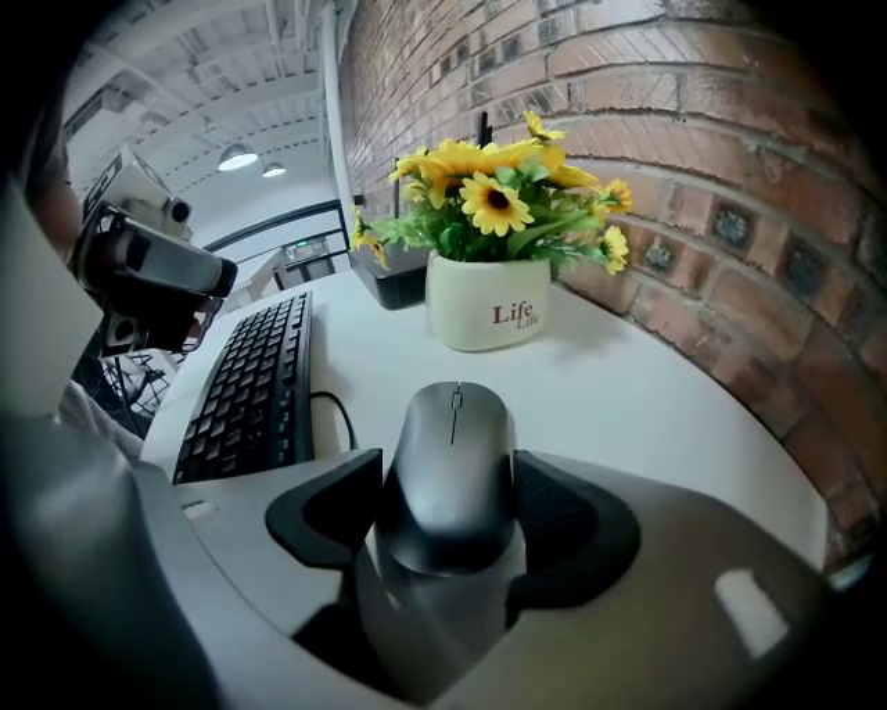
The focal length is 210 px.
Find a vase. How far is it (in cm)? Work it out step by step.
Location: (488, 307)
Endpoints: (484, 350), (489, 262)
Size in the image = √((489 - 484)² + (350 - 262)²) = 88 px
Real size ≈ 7.3 cm
Depth = focal length · real size / size in the image = 210 · 7.3 / 88 = 17.4 cm
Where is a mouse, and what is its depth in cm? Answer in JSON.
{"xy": [451, 465], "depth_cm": 8.7}
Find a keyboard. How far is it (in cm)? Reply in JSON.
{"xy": [257, 382], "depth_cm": 13.3}
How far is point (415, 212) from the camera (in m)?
0.157
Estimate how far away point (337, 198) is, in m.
1.252
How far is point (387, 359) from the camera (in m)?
0.187
